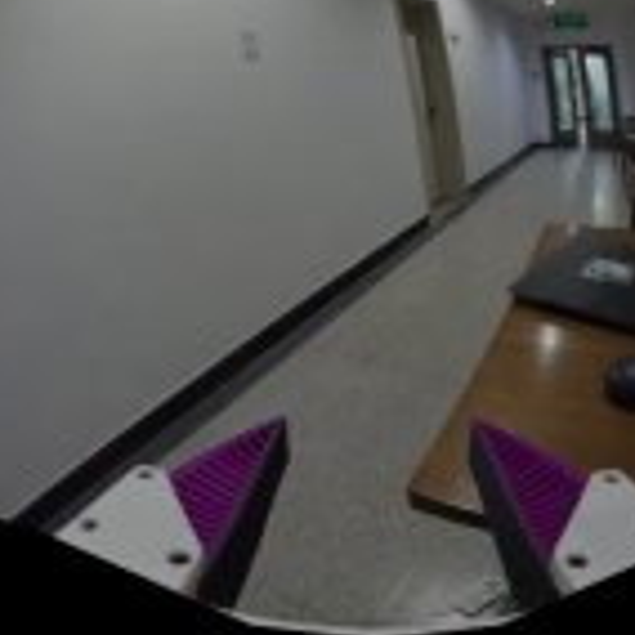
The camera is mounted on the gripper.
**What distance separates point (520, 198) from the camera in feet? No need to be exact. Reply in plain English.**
The distance from the camera to point (520, 198) comes out to 11 ft.

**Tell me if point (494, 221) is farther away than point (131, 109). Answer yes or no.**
yes

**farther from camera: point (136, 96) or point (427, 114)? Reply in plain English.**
Of point (136, 96) and point (427, 114), the one farther from the camera is point (427, 114).

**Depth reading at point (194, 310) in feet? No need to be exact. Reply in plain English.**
In this image, the depth of point (194, 310) is roughly 6 ft.

